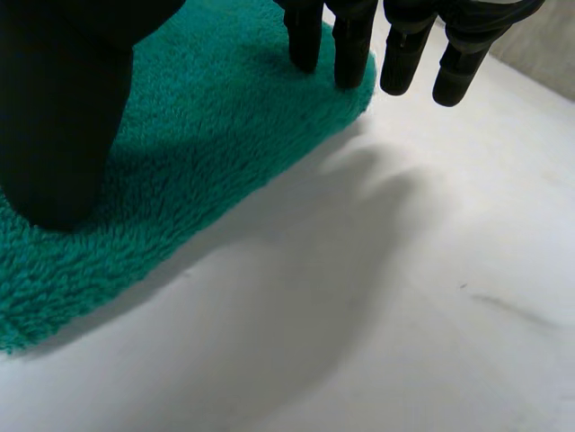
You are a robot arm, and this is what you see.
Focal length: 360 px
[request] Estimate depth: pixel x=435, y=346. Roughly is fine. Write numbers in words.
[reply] thirteen centimetres
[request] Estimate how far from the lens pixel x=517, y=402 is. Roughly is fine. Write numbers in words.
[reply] twelve centimetres
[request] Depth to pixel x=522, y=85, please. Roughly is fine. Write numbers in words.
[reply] forty-eight centimetres
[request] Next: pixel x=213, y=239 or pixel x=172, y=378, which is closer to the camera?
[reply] pixel x=172, y=378
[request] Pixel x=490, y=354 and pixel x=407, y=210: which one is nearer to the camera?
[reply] pixel x=490, y=354
